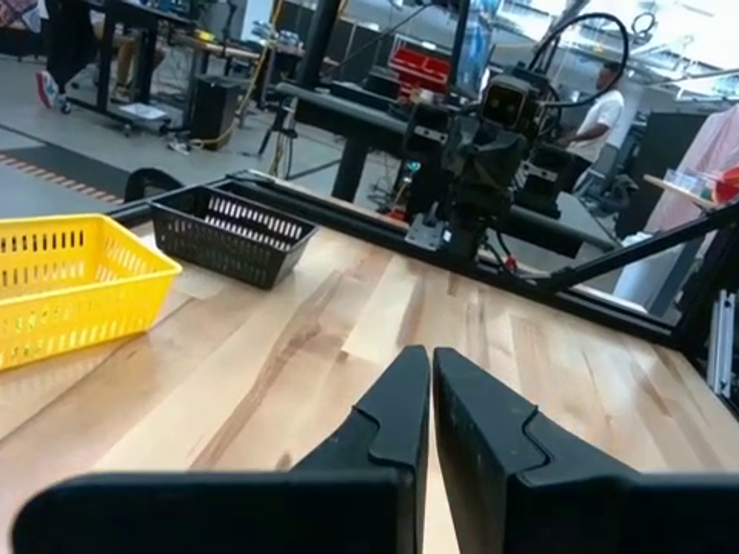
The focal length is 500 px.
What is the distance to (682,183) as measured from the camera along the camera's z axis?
10.305 ft

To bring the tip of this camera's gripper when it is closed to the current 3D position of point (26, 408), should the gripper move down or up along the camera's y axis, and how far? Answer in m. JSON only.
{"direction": "down", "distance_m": 0.057}

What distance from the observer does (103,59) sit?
412.8 centimetres

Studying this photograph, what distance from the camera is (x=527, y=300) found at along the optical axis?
0.72m

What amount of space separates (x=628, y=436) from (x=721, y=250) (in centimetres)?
37.0

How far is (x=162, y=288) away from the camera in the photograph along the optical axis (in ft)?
1.23

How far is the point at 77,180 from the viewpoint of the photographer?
9.760 ft

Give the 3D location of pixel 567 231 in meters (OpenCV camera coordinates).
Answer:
(0.415, -0.095, 1.030)

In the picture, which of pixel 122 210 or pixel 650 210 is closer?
pixel 122 210

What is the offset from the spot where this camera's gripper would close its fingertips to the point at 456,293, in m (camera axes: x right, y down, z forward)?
(0.104, 0.002, 0.560)

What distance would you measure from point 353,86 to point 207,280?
90.6cm

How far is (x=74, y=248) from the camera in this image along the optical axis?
1.360ft

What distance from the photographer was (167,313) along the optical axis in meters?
0.43

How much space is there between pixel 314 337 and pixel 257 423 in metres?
0.13

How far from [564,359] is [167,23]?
4.71 metres

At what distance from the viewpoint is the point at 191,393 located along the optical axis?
346 mm

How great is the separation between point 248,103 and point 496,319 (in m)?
5.12

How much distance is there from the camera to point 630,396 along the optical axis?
0.54 metres

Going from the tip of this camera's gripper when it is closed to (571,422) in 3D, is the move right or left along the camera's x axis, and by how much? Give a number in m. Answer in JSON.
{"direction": "right", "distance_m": 0.175}

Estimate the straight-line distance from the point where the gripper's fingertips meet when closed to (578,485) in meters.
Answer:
0.07

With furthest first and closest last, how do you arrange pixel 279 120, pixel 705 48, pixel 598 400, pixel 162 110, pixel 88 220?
pixel 162 110 > pixel 705 48 > pixel 279 120 > pixel 598 400 > pixel 88 220

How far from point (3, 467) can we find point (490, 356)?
1.369ft

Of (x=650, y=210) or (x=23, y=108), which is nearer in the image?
(x=650, y=210)

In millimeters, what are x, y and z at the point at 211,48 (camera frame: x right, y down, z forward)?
(-1426, -2072, 4561)

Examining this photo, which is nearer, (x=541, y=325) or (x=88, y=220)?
(x=88, y=220)

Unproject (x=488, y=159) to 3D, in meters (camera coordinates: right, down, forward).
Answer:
(0.127, -0.125, 0.525)

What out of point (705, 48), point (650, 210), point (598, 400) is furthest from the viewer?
point (705, 48)
